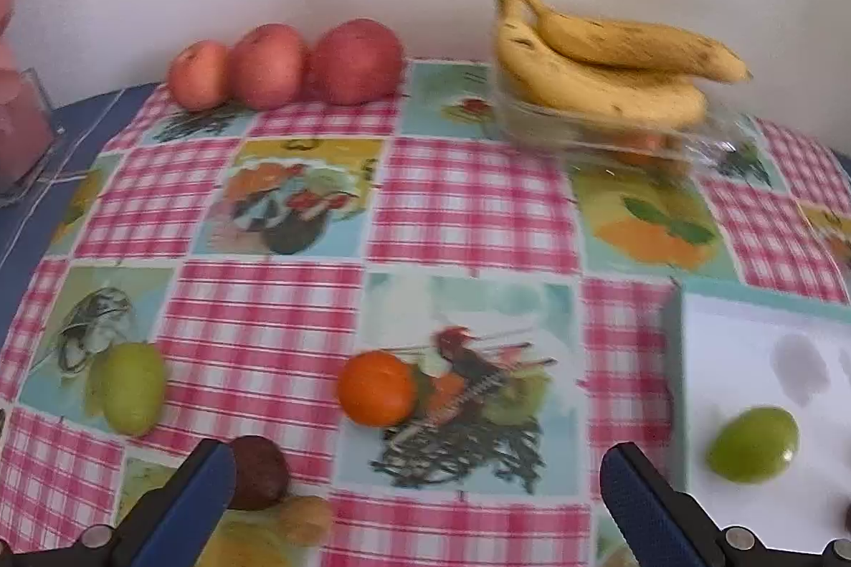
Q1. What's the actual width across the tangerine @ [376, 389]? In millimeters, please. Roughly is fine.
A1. 35 mm

